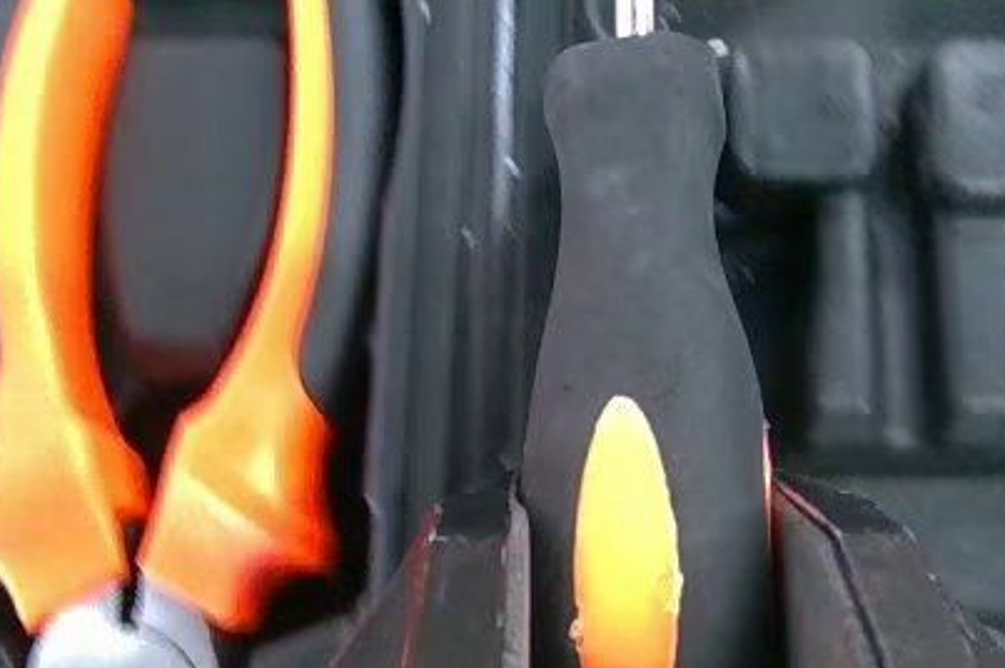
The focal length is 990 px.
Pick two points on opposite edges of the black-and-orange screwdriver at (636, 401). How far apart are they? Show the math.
Real size ≈ 1.9 cm
Opposite edges: (531, 405), (755, 397)
Size in the image = sqrt((755 - 531)^2 + (405 - 397)^2) = 224 px
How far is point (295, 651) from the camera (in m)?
0.106
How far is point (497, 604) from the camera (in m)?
0.068
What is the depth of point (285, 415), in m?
0.109
